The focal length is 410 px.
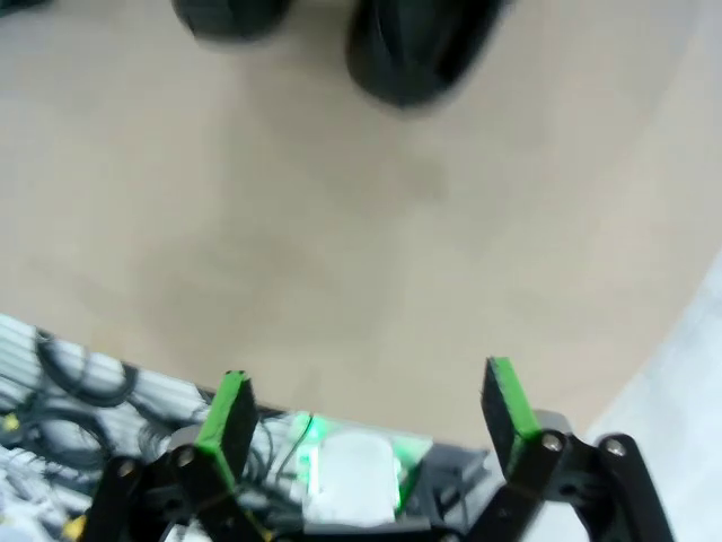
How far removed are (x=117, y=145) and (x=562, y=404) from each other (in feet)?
1.546

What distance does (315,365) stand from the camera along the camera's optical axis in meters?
0.357

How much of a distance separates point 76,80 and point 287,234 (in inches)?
8.73

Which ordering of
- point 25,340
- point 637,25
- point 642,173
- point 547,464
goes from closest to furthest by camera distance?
point 547,464 < point 637,25 < point 642,173 < point 25,340

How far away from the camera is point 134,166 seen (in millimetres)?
283

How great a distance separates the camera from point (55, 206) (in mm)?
300

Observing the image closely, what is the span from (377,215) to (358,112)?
0.246 ft

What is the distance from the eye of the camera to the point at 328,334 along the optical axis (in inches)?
13.46

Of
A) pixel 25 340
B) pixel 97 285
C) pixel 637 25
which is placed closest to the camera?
pixel 637 25

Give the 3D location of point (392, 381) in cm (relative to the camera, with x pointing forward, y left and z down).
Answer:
(36.1, -3.7, 9.0)

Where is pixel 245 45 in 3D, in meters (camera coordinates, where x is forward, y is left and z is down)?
(0.243, 0.072, -0.160)

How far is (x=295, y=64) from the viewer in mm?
249

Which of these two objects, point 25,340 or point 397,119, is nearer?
point 397,119

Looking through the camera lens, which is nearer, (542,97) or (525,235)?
(542,97)

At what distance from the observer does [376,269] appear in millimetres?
314

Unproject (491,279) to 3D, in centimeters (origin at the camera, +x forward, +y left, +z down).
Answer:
(31.3, -11.1, -0.1)

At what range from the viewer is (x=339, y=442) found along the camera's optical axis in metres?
0.579

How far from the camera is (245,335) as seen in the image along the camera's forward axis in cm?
34.7

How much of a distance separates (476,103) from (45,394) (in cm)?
78.3

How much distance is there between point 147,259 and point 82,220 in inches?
2.87

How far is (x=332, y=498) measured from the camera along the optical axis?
0.624m

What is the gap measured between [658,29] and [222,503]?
0.388 m

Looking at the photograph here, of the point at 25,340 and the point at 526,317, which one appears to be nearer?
the point at 526,317
